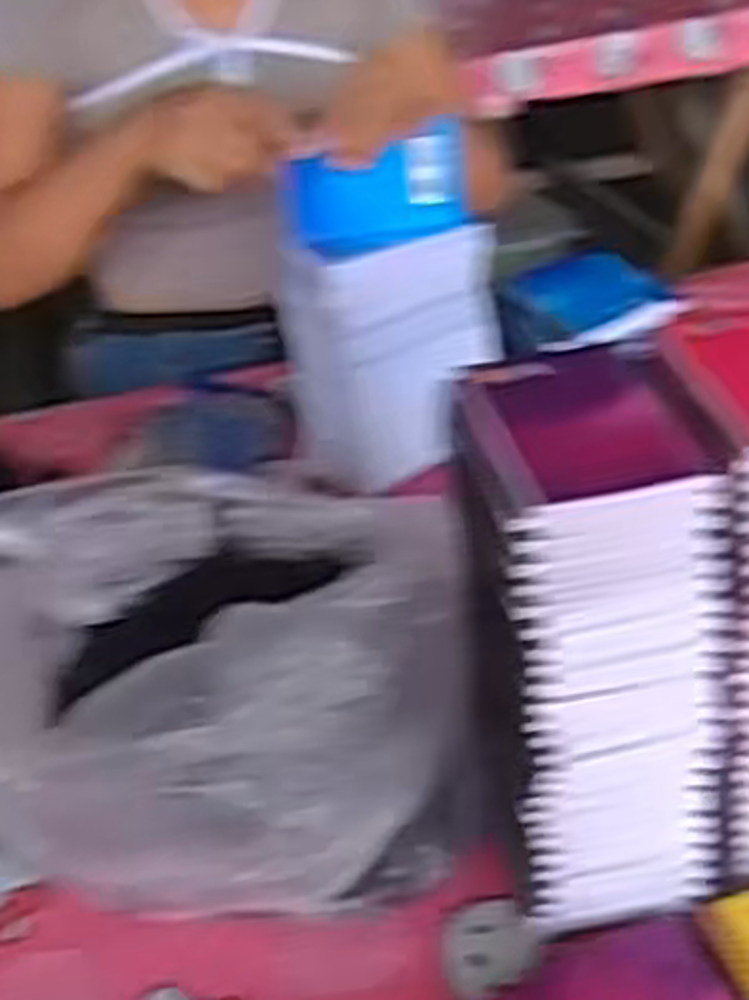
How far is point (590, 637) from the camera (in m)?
0.65
